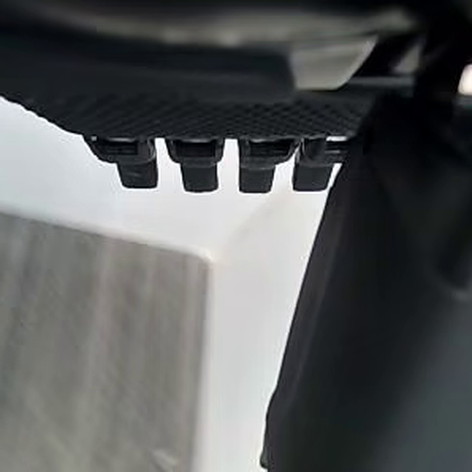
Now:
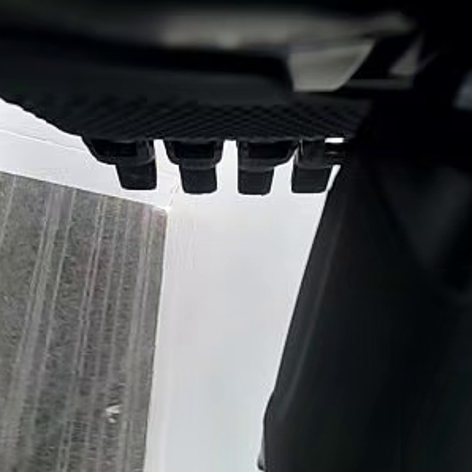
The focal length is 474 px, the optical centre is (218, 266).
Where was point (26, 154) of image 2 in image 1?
[86, 200]
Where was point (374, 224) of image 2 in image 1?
on the gripper
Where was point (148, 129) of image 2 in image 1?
on the gripper
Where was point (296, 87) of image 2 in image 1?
on the gripper
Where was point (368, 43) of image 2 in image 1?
on the gripper
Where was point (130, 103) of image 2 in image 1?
on the gripper
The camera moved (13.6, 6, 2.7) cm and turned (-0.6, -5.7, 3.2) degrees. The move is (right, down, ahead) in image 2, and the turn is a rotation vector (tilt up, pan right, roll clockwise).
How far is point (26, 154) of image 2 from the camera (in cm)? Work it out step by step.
Match in image 1: (86, 200)
Lens distortion: small
Without the rotation = (86, 200) rotated by (0.6, 5.7, -3.2) degrees = (132, 203)
Disparity in x = 132 - 26 = 106 px
Pixels from centre = 132 - 218 = -86 px
Depth = (focal length × move right - pixels from centre × move ahead) / disparity = (474 × 13.6 - (-86) × 2.7) / 106 = (6446.4 - (-232.2)) / 106 = 6678.6 / 106 = 63.0 cm
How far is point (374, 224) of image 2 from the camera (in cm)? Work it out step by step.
Match in image 1: it moves with the camera, so can't triangulate
Depth by eye ≈ 5.1 cm
